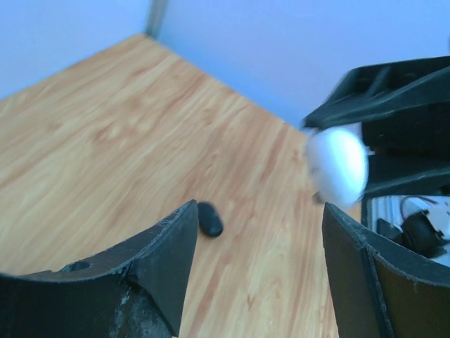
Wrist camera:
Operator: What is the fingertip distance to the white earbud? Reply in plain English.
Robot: 4.9 centimeters away.
